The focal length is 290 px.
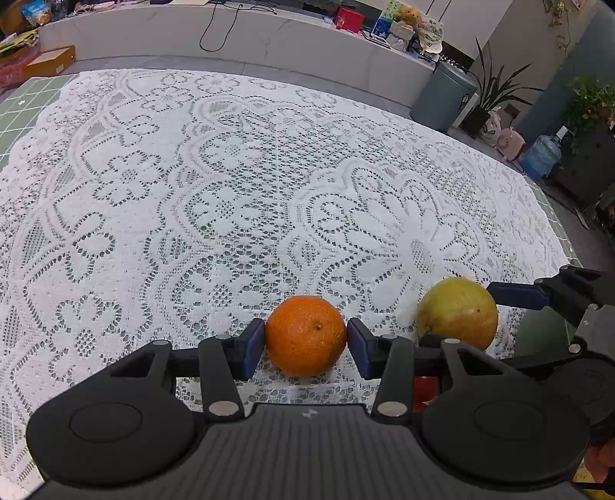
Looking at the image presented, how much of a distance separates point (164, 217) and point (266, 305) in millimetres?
101

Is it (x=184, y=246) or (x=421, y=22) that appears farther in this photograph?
(x=421, y=22)

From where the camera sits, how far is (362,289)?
0.710ft

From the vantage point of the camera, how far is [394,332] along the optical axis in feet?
0.668

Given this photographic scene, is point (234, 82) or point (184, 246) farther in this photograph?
point (234, 82)

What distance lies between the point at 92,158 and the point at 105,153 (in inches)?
0.55

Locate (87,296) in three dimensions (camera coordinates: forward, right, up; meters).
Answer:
(0.146, -0.145, -0.026)

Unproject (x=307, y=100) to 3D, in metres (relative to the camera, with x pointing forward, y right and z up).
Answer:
(0.348, -0.002, 0.211)

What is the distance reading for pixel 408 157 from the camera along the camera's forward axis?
34.7 centimetres

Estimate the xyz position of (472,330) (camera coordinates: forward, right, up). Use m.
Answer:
(0.164, 0.109, -0.049)

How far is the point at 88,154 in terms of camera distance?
201 mm

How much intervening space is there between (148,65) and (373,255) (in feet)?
4.920

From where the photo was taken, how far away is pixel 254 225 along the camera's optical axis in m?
0.215

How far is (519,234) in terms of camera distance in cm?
36.0

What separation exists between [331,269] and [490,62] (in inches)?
83.82

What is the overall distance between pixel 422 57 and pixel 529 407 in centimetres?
188.9

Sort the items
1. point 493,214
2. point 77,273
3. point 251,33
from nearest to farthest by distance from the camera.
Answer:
point 77,273, point 493,214, point 251,33

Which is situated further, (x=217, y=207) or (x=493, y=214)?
(x=493, y=214)

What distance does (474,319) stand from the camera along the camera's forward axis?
16.4 centimetres

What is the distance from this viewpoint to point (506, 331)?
24.2 cm

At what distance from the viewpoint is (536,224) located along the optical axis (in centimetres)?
40.8

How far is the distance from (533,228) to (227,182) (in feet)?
1.631

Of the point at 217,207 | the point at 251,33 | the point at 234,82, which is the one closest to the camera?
the point at 217,207
